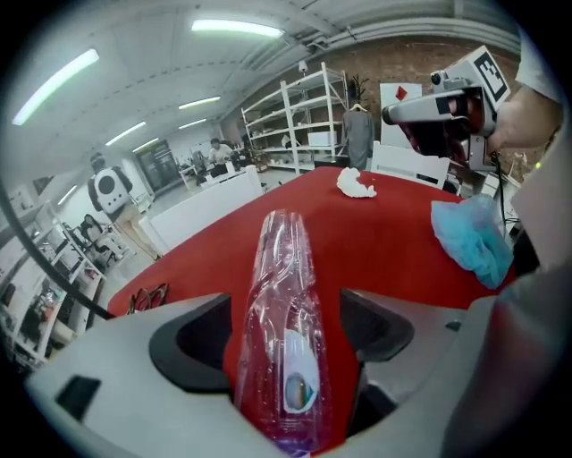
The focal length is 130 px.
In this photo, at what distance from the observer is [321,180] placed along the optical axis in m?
0.398

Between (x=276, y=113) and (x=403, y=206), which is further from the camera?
(x=276, y=113)

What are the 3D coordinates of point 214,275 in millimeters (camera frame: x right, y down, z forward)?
(-105, 70, 173)

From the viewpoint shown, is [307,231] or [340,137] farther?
[340,137]

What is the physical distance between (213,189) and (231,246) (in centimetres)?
21.8

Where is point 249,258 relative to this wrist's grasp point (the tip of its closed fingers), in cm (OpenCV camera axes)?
(-6.3, -0.7, 8.0)

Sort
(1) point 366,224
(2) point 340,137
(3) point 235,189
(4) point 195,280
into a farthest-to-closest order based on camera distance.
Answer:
(2) point 340,137 > (3) point 235,189 > (1) point 366,224 > (4) point 195,280

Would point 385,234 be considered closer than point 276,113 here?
Yes

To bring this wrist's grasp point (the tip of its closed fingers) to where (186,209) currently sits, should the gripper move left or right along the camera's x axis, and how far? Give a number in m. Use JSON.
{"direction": "left", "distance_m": 0.279}

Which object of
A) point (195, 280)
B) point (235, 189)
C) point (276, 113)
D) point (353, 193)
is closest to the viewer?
point (195, 280)

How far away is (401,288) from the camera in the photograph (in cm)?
11.4

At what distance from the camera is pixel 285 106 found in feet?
7.097

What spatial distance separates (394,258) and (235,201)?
40.3 cm

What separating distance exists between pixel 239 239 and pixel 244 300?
116mm

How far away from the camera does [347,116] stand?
1.632 metres

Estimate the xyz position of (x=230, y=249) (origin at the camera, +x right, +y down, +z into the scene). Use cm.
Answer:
(-9.5, 3.8, 21.2)

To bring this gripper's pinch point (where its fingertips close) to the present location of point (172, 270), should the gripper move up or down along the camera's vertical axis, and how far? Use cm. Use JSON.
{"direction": "down", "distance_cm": 2.4}

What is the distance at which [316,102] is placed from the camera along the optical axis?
1.851 m

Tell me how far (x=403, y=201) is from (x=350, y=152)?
86.83 inches

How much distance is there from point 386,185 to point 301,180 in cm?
25.3

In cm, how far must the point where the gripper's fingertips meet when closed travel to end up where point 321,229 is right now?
12.5

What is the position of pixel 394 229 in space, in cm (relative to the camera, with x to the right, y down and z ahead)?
(17.2, 0.5, 18.3)

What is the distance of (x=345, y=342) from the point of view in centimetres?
9.0

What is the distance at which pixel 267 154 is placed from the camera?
12.796 ft

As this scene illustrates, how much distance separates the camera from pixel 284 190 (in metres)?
0.377

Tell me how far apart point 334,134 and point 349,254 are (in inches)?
99.85

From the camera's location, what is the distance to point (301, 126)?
228.3cm
